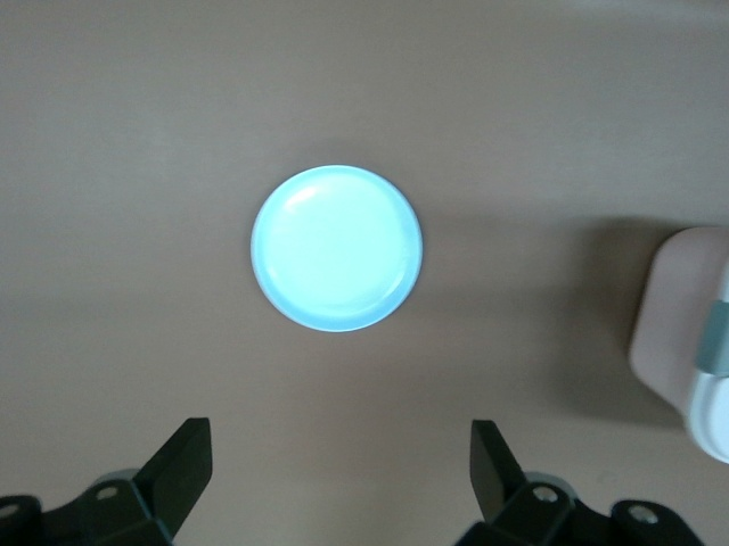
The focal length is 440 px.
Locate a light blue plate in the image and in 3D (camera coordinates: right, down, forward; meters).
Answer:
(337, 247), at (-0.034, -0.034, 0.498)

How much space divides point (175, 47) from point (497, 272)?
0.428 metres

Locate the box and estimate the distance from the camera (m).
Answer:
(695, 341), 0.415 m

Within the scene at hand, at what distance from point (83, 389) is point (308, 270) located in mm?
312

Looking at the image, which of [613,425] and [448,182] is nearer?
[448,182]

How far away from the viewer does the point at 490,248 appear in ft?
1.678

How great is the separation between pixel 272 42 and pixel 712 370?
1.723ft

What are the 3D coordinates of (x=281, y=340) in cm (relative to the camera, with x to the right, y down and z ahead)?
(-10.2, 7.5, 52.5)

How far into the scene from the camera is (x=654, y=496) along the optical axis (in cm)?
58.5

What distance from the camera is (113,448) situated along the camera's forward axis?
54.6cm

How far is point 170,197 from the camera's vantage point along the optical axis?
489 millimetres

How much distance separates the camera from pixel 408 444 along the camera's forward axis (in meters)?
0.558

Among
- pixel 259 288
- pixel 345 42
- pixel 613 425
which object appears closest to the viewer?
pixel 345 42

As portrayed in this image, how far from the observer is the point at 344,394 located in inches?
21.30

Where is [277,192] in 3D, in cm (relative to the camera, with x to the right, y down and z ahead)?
(-9.9, -9.3, 47.9)

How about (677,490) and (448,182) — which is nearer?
(448,182)

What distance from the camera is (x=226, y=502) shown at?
0.565 metres

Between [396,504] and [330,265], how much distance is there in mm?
329

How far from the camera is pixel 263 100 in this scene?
1.549 feet
